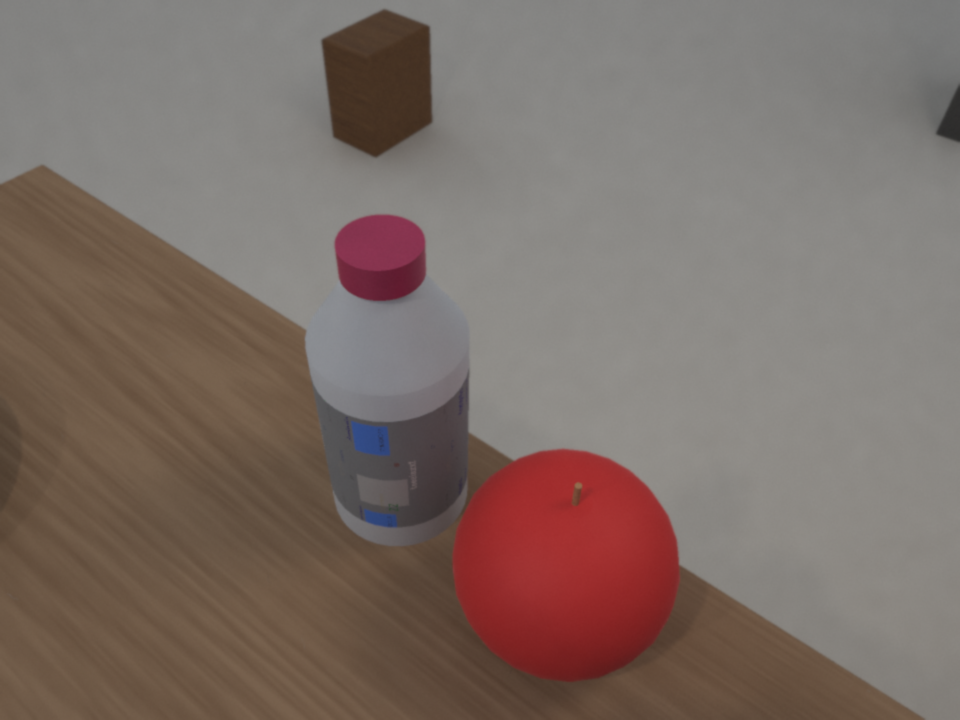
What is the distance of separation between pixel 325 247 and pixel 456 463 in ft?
4.932

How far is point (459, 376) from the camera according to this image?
300mm

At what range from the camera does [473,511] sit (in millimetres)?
296

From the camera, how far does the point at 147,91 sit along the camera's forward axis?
7.277ft

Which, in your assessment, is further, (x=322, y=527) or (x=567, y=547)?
(x=322, y=527)

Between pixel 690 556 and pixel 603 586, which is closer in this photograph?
pixel 603 586

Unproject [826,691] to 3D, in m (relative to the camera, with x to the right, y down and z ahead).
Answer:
(0.133, 0.127, 0.315)

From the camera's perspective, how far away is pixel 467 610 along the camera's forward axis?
29.1 centimetres

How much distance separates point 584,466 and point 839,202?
1866 mm

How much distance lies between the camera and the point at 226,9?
2577mm

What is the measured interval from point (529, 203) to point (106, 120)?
3.684 ft

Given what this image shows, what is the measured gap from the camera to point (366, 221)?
0.919ft

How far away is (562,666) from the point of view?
10.91 inches

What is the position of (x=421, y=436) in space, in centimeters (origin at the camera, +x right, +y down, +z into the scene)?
(-2.2, 2.8, 30.4)

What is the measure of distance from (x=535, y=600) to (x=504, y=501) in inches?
1.40

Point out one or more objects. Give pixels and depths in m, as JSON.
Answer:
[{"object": "bottle", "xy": [391, 386], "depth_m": 0.283}]

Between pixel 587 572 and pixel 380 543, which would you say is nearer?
pixel 587 572

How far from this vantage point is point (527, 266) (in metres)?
1.744
